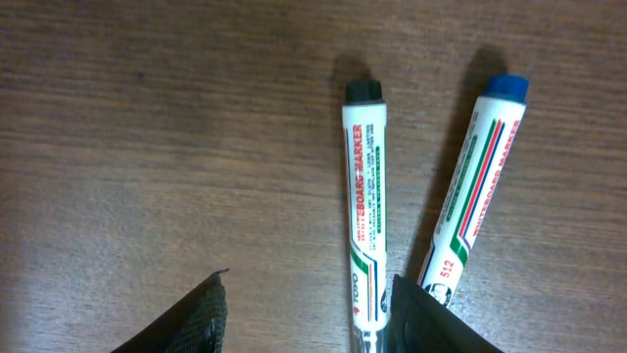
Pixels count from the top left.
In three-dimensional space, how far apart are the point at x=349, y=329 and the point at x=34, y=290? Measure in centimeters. Somewhere around 15.3 centimeters.
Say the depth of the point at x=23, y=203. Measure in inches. I'd estimate 5.6 inches.
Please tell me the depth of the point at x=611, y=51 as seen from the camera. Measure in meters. It's about 0.118 meters away.
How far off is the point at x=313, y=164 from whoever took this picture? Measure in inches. Roughly 5.2 inches.
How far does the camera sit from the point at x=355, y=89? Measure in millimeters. 112 millimeters.
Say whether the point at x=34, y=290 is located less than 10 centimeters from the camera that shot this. no
